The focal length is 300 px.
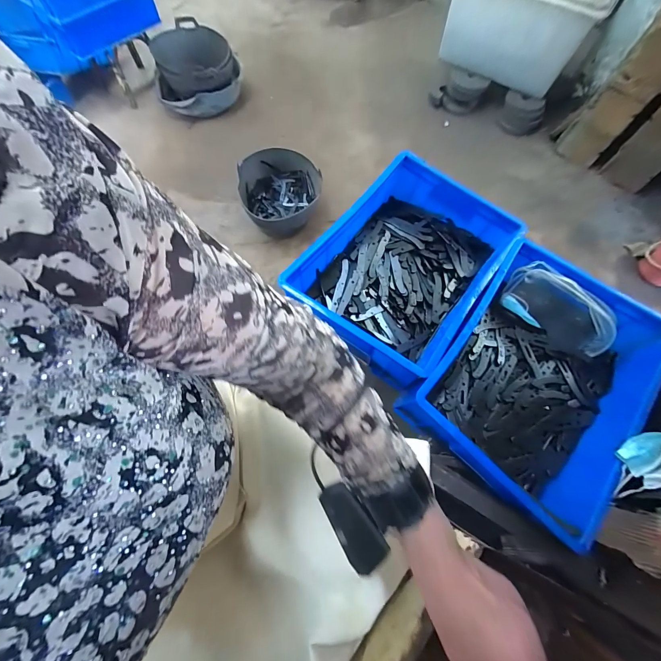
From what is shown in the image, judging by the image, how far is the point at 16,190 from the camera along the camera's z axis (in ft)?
0.30

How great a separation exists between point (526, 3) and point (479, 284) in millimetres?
2139

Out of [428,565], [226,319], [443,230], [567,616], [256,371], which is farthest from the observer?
[443,230]

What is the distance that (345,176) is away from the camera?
1.85 metres

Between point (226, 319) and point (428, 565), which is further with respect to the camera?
point (428, 565)

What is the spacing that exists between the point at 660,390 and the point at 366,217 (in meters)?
0.59

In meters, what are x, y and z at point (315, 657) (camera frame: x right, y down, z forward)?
(-0.019, 0.391, 0.360)

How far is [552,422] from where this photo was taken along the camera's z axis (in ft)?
1.78

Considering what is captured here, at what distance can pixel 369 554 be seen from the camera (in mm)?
255

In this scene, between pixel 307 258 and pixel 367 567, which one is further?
pixel 307 258

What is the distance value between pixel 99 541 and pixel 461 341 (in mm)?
496

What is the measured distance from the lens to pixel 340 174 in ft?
6.07

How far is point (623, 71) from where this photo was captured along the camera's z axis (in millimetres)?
1384

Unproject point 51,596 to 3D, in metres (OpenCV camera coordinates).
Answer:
(-0.129, 0.123, 0.137)

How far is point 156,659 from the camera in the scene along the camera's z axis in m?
0.33

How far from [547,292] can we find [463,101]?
73.31 inches

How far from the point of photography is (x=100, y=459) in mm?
143

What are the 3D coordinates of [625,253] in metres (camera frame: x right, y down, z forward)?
(1.453, -0.379, 1.511)

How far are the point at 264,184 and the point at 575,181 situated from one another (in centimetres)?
165.1

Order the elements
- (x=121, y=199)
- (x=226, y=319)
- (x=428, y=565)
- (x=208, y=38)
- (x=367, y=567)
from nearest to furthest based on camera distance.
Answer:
(x=121, y=199) → (x=226, y=319) → (x=367, y=567) → (x=428, y=565) → (x=208, y=38)

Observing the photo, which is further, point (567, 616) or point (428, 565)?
point (567, 616)

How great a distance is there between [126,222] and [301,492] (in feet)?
1.32

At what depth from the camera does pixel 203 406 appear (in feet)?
0.69
